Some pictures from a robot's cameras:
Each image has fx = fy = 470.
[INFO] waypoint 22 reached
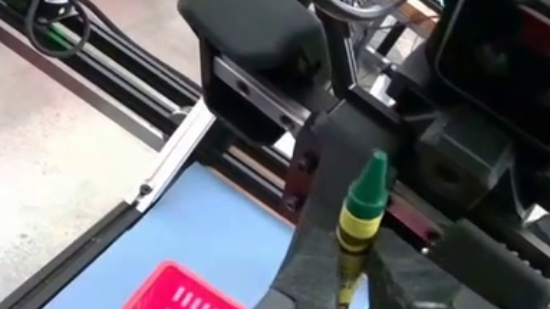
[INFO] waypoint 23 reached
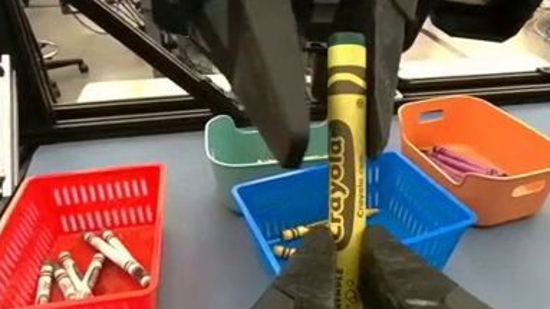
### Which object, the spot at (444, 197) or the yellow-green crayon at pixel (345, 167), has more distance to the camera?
the spot at (444, 197)

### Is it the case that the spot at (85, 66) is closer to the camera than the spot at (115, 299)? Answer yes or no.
no

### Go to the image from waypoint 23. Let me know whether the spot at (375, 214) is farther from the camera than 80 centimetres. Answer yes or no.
no

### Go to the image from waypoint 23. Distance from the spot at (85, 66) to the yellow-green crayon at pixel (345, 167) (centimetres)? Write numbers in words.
three hundred nineteen centimetres

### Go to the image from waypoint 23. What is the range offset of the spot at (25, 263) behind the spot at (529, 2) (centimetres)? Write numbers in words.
eighteen centimetres

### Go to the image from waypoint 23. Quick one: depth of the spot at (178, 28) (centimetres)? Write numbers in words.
fifteen centimetres

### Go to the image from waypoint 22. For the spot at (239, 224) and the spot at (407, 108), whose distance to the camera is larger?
the spot at (239, 224)

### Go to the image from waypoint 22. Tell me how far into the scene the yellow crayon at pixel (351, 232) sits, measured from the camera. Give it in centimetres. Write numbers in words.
ten centimetres

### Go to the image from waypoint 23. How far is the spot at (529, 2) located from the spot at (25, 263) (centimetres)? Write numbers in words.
thirty-six centimetres

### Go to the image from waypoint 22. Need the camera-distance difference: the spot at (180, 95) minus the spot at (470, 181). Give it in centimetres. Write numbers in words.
forty-one centimetres

